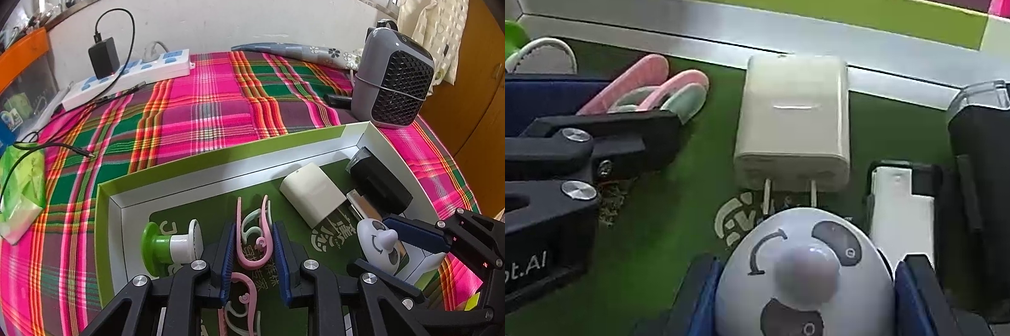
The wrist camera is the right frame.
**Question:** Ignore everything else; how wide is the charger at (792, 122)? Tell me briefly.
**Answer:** My estimate is 32 millimeters.

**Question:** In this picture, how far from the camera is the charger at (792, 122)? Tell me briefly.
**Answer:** It's 148 millimeters away.

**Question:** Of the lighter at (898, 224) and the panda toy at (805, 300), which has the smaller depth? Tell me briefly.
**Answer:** The panda toy is nearer.

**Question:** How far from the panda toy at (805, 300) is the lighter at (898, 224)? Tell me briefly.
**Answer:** Around 46 millimeters.

